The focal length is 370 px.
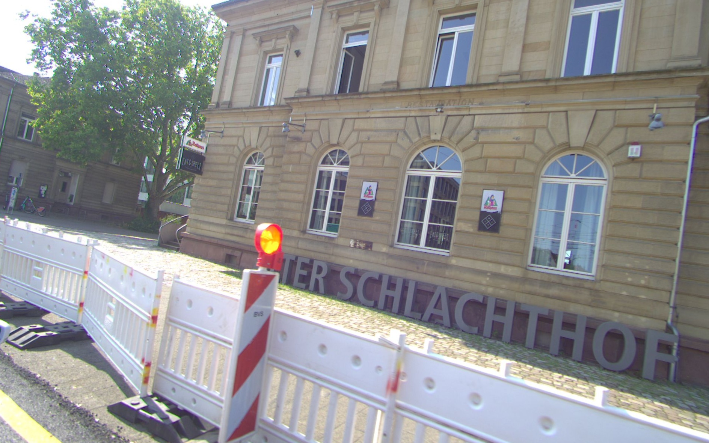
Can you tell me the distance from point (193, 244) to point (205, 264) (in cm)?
231

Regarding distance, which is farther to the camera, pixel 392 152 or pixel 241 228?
pixel 241 228

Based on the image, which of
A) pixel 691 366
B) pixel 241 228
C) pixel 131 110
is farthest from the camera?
pixel 131 110

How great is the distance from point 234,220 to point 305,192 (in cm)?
416

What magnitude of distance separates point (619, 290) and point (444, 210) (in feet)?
48.7

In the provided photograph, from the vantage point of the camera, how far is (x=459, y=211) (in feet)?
30.6

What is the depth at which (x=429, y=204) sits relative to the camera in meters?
10.1

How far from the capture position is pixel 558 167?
9082 millimetres

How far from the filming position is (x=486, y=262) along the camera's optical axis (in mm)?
8860

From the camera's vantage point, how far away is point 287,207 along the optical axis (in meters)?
12.3

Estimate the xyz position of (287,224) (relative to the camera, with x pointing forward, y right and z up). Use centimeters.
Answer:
(1212, -219, -9)

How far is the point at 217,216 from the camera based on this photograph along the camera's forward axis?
14.7 m

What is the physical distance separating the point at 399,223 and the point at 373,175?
1530 mm

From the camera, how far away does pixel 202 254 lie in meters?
14.8

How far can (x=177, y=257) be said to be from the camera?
1394cm

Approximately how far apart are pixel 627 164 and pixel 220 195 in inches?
518

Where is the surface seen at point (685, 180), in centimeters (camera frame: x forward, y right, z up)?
(718, 646, 77)

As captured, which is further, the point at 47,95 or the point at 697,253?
the point at 47,95

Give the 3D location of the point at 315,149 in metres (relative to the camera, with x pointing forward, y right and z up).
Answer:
(12.00, -1.27, 2.22)

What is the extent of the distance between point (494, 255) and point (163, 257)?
1111 cm

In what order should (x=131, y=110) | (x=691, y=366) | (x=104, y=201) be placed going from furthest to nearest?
(x=104, y=201)
(x=131, y=110)
(x=691, y=366)

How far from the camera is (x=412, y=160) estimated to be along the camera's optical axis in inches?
416

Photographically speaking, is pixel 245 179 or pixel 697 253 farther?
pixel 245 179
